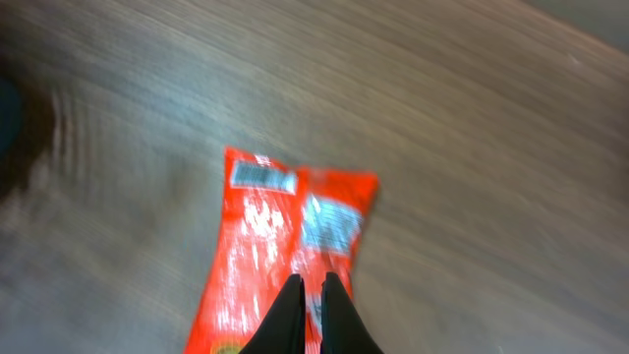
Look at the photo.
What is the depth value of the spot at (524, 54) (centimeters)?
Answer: About 27.8cm from the camera.
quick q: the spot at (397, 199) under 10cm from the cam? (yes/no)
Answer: no
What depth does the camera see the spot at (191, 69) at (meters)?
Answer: It's roughly 0.259m from the lens.
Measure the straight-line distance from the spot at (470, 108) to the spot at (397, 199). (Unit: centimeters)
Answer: Looks like 10.1cm.
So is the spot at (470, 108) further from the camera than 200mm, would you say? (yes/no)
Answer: yes
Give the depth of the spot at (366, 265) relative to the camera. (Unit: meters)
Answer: The spot at (366, 265) sits about 0.233m away.
